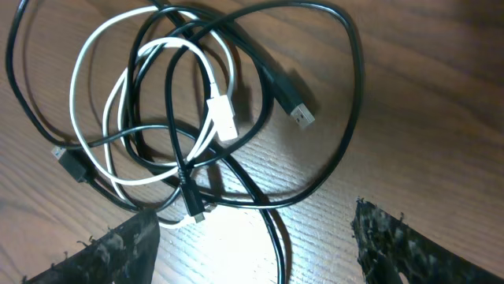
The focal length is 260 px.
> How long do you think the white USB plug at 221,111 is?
2.8 cm or so.
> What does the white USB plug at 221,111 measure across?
Approximately 1.3 cm.
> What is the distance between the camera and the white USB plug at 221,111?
Roughly 15.7 cm.
